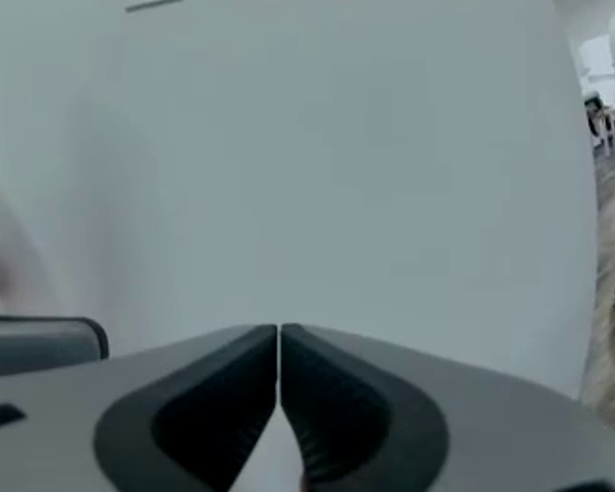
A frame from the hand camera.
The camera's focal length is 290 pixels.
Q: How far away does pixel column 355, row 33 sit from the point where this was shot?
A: approx. 356mm
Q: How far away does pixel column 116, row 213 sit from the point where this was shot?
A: approx. 324mm
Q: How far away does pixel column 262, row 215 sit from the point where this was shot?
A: approx. 378mm
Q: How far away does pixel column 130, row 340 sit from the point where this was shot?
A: approx. 364mm
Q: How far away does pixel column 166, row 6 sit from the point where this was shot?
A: approx. 275mm
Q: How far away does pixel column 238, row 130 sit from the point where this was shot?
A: approx. 344mm
